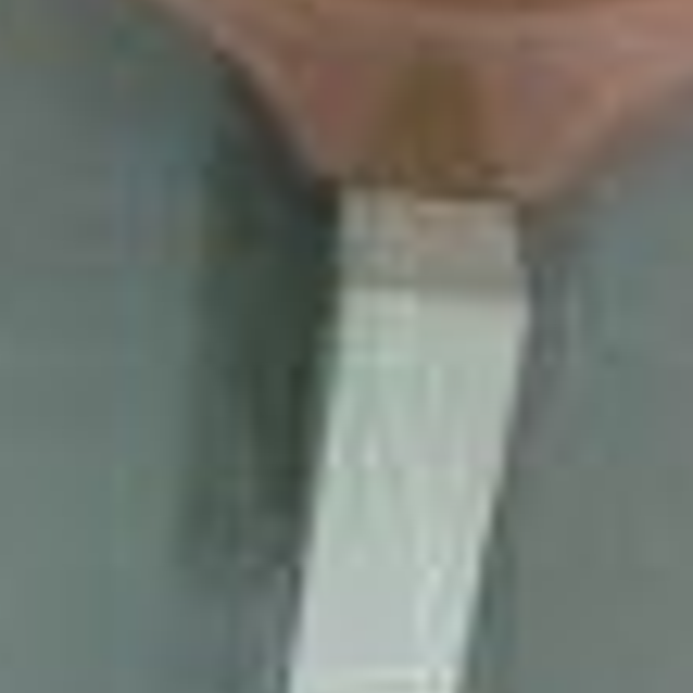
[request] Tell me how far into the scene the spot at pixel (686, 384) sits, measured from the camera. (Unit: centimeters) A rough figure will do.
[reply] About 25cm.
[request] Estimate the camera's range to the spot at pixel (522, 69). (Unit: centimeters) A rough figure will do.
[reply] About 21cm.
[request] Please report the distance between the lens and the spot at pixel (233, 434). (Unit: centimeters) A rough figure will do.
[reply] About 25cm.
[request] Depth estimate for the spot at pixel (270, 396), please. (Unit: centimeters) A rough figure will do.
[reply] About 25cm.
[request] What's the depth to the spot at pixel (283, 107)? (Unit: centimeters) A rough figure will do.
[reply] About 21cm.
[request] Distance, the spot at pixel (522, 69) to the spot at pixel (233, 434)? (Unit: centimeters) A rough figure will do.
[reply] About 7cm.
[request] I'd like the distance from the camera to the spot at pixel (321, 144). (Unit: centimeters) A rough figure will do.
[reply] About 21cm.
